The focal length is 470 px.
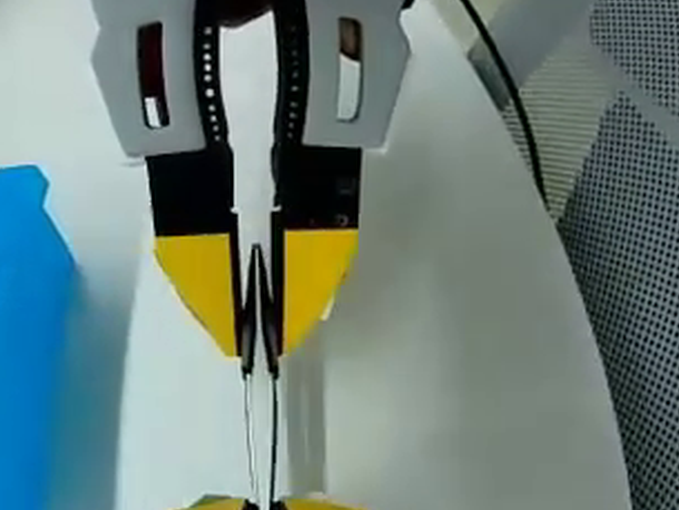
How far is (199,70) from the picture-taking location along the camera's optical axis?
4.22 inches

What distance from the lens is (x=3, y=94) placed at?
0.837 feet

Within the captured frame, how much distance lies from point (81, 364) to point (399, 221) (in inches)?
5.71

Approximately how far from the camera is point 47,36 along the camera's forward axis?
30.2 centimetres

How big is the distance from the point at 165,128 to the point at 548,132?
0.825 feet

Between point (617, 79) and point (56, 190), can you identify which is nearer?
point (56, 190)

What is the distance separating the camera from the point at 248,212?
20.4cm

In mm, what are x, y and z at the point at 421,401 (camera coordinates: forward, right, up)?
(160, 30, -51)

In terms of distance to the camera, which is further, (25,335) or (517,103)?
(517,103)

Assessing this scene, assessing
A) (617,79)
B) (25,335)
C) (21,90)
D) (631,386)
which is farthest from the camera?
(21,90)

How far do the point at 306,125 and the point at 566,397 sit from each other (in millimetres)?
140

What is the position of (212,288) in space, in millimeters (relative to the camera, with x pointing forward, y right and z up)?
(127, -35, -9)

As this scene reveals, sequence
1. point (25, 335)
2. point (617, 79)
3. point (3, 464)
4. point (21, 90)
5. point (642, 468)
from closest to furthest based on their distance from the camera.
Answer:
point (3, 464) < point (25, 335) < point (642, 468) < point (617, 79) < point (21, 90)

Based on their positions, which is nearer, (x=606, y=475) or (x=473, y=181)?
(x=606, y=475)

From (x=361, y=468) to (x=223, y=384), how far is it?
0.057 metres

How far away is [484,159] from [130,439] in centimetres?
20.8

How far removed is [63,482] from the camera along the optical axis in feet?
0.424

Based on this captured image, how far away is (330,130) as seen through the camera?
118mm

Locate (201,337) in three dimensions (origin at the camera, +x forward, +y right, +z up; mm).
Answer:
(168, -51, -31)

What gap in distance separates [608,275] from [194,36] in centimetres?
24.1

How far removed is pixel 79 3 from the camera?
33.7 centimetres

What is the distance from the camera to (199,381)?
0.517 ft

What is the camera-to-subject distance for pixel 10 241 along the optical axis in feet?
0.536
